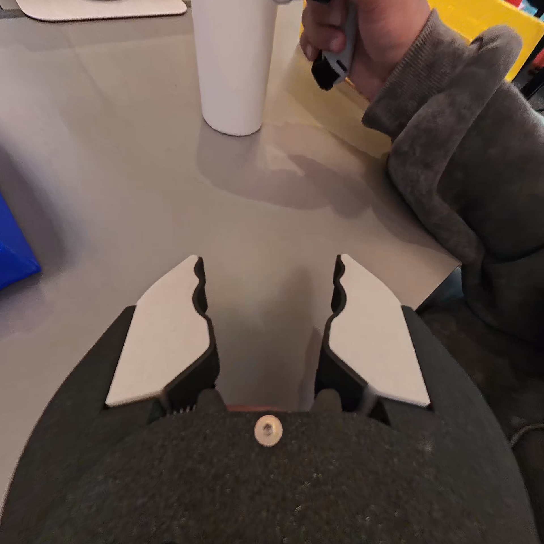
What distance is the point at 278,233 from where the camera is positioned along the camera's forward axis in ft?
0.71

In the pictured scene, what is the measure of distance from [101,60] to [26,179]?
0.675 ft

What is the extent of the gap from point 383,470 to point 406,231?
9.82 inches

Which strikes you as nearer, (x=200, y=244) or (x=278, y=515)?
(x=278, y=515)

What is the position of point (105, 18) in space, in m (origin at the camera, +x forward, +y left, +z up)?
(0.330, 0.241, 0.366)

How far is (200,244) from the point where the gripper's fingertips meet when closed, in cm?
8.4

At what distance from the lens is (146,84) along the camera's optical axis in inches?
11.06

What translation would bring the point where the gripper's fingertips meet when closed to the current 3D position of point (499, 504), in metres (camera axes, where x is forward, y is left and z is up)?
(-0.101, -0.044, -0.053)

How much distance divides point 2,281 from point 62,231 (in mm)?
56

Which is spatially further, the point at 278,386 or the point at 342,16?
the point at 342,16

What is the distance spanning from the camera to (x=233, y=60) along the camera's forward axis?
202mm

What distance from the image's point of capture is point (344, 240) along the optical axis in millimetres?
227

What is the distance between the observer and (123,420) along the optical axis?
54 mm

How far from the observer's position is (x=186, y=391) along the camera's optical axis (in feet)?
0.22

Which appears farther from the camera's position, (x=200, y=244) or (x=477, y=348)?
(x=477, y=348)

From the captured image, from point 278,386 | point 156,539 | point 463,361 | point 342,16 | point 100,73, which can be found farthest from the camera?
point 100,73

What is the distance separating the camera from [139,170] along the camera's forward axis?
0.731 ft

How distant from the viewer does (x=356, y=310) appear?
86 millimetres

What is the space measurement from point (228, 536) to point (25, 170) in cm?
30.0

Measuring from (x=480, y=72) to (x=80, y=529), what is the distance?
294 millimetres

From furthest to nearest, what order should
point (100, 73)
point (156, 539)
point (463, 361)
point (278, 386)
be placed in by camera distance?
1. point (100, 73)
2. point (463, 361)
3. point (278, 386)
4. point (156, 539)

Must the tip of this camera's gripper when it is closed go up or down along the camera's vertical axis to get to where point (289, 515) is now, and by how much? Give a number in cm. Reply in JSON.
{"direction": "down", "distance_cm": 5.1}

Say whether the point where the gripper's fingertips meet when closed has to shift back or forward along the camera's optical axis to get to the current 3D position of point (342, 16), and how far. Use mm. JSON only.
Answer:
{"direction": "forward", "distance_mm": 43}

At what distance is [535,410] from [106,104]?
511 millimetres

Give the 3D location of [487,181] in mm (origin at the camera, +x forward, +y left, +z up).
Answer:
(207, -196, 82)

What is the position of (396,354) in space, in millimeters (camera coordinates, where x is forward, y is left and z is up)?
(70, -38, -25)

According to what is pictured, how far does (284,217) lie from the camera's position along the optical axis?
0.743 ft
